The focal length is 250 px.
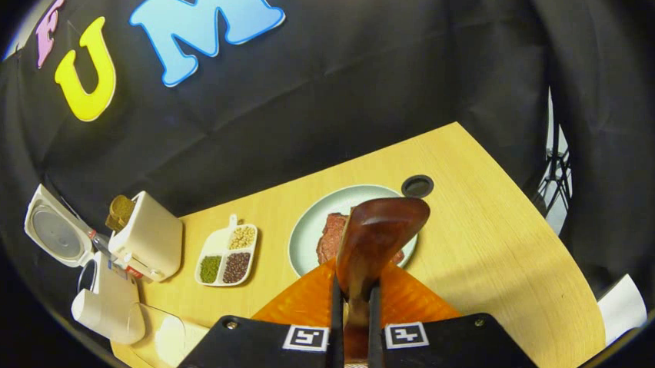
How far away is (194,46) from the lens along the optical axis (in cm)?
43.7

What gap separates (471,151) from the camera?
389 mm

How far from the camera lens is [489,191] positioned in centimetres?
31.6

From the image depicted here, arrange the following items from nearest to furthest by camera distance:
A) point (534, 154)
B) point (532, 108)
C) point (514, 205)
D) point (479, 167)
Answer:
point (514, 205) → point (479, 167) → point (532, 108) → point (534, 154)

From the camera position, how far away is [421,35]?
43.1 cm

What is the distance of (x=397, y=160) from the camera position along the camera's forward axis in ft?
1.53

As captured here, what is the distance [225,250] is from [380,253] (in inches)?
18.22

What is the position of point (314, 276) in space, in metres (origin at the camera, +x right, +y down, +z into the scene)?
(-0.008, 0.057, 0.124)

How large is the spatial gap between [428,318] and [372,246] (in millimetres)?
46

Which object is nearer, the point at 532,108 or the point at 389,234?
the point at 389,234

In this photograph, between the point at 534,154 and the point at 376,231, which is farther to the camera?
the point at 534,154

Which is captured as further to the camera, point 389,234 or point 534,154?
point 534,154

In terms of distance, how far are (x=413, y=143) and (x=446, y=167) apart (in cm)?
11.4

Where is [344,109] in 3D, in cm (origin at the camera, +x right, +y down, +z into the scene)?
(3.8, -20.1, 56.4)

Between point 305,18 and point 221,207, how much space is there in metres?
0.57

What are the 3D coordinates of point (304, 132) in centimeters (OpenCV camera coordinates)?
(-6.0, -14.5, 60.4)

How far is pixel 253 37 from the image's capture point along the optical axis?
17.44 inches

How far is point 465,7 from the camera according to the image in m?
0.35

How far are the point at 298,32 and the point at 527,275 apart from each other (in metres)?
0.64

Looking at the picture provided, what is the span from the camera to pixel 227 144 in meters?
0.62

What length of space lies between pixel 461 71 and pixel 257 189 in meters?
0.67

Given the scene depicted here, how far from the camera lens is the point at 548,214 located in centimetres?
71.9

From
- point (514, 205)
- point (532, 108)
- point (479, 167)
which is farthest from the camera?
point (532, 108)
